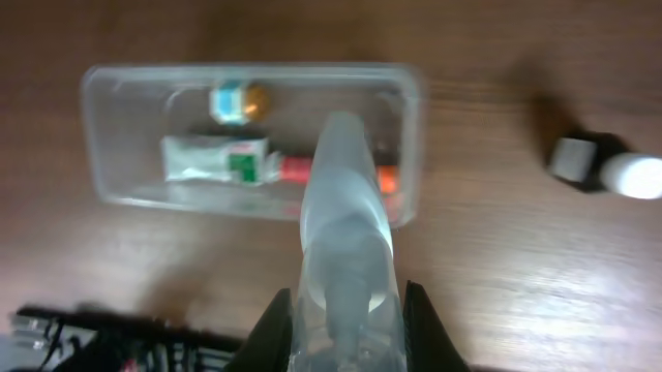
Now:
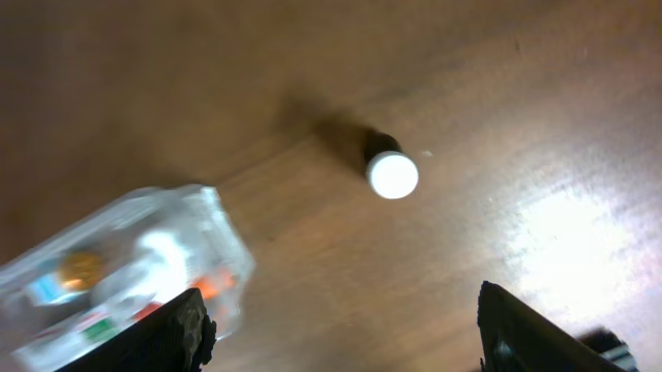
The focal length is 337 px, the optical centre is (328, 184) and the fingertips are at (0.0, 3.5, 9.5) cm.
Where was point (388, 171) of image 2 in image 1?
[649, 177]
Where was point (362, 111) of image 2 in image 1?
[586, 106]
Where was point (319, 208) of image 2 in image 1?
[489, 168]
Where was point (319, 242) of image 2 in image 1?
[464, 196]
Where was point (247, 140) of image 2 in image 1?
[468, 75]
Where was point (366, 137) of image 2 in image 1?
[572, 130]
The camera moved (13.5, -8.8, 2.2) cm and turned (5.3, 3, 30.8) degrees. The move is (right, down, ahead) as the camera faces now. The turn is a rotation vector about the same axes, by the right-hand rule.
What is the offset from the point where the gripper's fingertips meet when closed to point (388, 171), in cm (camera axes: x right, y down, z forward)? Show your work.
Same point in image 1: (649, 177)
Lens distortion: small
Corrected for the turn = (649, 177) rotated by (-5.3, -3, -30.8) degrees = (575, 57)
Shift in x = 575 - 388 = 187 px
Pixels from centre = 575 - 328 = 247 px
Depth = (focal length · move right - pixels from centre · move ahead) / shift = (337 · 13.5 - 247 · 2.2) / 187 = (4549.5 - 543.4) / 187 = 4006.1 / 187 = 21.4 cm
Right of the camera = (x - centre x) · depth / focal length = (388 - 328) · 21.4 / 337 = 3.8 cm
Down from the camera = (y - centre y) · depth / focal length = (171 - 184) · 21.4 / 337 = -0.8 cm
Offset = (right, down, depth) - fingertips = (3.8, -0.8, 21.4) - (0.0, 3.5, 9.5) = (3.8, -4.3, 11.9) cm
Between the fingers? no
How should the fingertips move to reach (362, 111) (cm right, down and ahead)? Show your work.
Same point in image 1: (586, 106)
Lens distortion: small
Corrected for the turn = (586, 106) rotated by (-5.3, -3, -30.8) degrees = (490, 31)
Shift in x = 490 - 362 = 128 px
Pixels from centre = 490 - 328 = 162 px
Depth = (focal length · move right - pixels from centre · move ahead) / shift = (337 · 13.5 - 162 · 2.2) / 128 = (4549.5 - 356.4) / 128 = 4193.1 / 128 = 32.8 cm
Right of the camera ≈ 3.4 cm
Down from the camera ≈ -7.2 cm
Offset = (right, down, depth) - fingertips = (3.4, -7.2, 32.8) - (0.0, 3.5, 9.5) = (3.4, -10.7, 23.3) cm
Between the fingers? no
